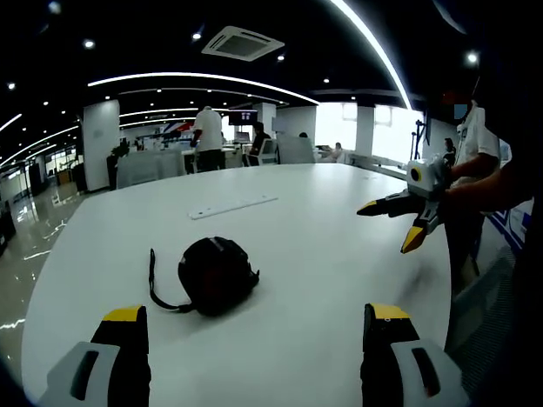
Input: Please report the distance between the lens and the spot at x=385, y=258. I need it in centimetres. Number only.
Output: 31.5
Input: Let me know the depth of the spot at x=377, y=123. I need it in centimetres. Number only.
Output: 457.0
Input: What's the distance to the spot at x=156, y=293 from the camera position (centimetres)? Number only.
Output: 20.2
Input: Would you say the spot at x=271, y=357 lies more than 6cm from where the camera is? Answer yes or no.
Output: yes
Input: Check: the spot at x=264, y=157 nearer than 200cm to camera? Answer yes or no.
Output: no
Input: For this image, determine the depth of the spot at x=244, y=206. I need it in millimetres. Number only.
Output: 532
